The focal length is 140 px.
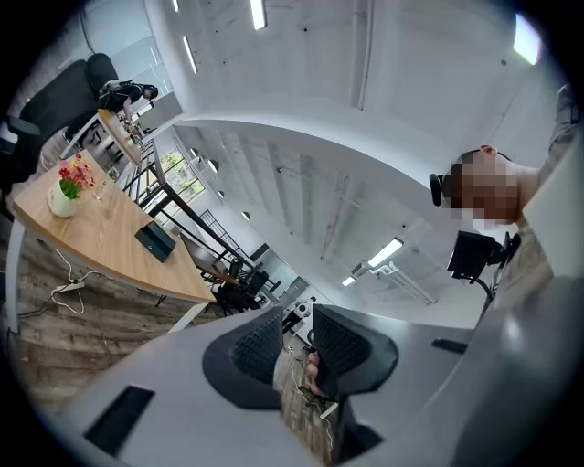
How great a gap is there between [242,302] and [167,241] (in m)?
1.935

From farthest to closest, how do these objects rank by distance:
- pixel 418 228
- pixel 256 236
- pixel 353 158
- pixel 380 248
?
pixel 256 236
pixel 380 248
pixel 418 228
pixel 353 158

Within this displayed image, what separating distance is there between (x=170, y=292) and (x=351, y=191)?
3059 millimetres

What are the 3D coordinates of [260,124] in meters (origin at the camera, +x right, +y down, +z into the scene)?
(-0.352, -1.221, 1.302)

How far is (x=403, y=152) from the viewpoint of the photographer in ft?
2.503

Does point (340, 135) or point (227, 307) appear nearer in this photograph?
point (340, 135)

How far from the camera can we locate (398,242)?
6.145 ft

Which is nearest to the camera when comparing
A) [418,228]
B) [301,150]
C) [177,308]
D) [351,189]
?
[301,150]

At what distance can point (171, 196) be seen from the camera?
1.173m

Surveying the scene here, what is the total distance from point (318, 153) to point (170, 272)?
56.23 inches

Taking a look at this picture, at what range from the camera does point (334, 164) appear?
1.075 meters

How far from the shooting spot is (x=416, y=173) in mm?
680

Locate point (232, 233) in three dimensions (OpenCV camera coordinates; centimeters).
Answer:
(-313.1, -0.4, 696.8)

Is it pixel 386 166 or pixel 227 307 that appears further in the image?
pixel 227 307

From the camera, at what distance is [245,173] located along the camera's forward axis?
5765 millimetres

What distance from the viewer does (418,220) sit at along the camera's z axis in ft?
6.034

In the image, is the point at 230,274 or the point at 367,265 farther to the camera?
the point at 367,265

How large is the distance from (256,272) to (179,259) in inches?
91.00

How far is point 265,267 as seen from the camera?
693.1 centimetres

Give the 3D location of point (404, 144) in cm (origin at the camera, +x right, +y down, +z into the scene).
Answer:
(85.7, -68.6, 77.2)

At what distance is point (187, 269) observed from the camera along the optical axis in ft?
3.029

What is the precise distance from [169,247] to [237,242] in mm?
6526

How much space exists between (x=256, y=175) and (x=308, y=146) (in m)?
4.873
